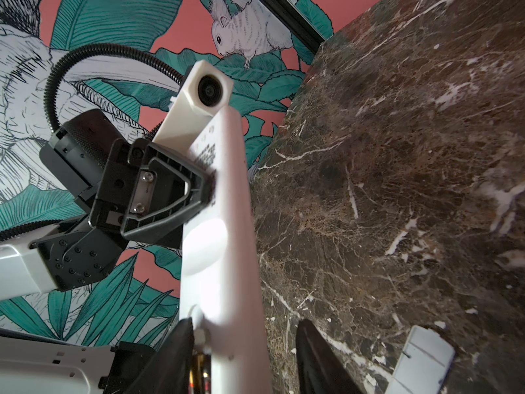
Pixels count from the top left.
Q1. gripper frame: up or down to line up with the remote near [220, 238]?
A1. up

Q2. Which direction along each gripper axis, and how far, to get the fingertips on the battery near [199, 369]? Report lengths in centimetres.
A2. 1.6 centimetres left; 0.0 centimetres down; 1.4 centimetres back

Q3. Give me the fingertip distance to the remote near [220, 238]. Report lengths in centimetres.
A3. 3.8 centimetres

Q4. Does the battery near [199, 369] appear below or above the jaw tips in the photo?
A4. below

